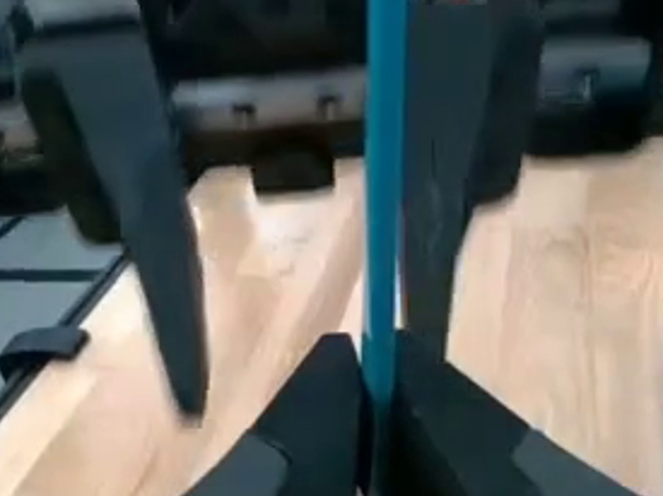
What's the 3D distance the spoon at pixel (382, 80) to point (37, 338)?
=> About 45.1 cm apart.
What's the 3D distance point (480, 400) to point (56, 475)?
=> About 35.1 cm apart.
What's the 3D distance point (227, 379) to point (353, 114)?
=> About 26.6 cm apart.
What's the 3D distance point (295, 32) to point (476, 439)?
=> About 12.2 cm apart.
